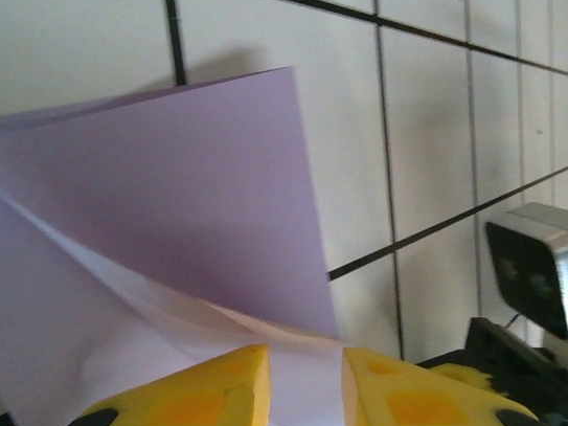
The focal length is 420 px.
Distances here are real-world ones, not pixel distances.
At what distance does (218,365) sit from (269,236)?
6.0cm

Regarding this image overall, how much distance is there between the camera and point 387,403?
66 mm

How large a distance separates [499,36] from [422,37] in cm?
11.8

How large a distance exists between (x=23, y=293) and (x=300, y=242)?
0.276 ft

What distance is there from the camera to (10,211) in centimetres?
8.6

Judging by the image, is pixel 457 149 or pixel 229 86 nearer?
pixel 229 86

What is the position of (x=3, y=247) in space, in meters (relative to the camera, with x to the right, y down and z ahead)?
(-0.057, 0.007, 0.085)

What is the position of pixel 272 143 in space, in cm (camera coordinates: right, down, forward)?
(-0.4, -2.2, 13.5)

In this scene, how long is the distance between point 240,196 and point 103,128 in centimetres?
4.3

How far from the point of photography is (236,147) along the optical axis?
0.409 ft

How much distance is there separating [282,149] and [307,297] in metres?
0.054

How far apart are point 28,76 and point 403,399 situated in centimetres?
9.7

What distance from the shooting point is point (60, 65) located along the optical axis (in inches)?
3.59

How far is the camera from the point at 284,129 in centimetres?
13.8

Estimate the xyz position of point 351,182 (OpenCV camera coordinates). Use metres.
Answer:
(0.027, -0.012, 0.166)

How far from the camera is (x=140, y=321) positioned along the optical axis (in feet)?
0.345

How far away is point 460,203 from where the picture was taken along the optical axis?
9.54 inches

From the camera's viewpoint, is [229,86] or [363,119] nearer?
[229,86]

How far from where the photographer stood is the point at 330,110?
0.511ft

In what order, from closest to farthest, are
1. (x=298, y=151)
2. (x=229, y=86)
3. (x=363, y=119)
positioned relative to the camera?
(x=229, y=86) < (x=298, y=151) < (x=363, y=119)

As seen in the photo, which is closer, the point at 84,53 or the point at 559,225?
the point at 84,53

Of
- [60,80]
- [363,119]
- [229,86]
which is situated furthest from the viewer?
[363,119]

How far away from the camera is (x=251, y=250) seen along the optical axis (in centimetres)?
13.0
